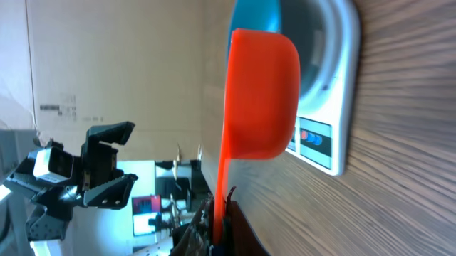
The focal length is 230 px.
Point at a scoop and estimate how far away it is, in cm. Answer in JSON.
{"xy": [261, 88], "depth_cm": 9.2}
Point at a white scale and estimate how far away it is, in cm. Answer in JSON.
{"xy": [320, 137], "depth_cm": 28.1}
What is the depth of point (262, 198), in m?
0.485
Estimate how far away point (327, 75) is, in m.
0.252
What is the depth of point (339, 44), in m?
0.238
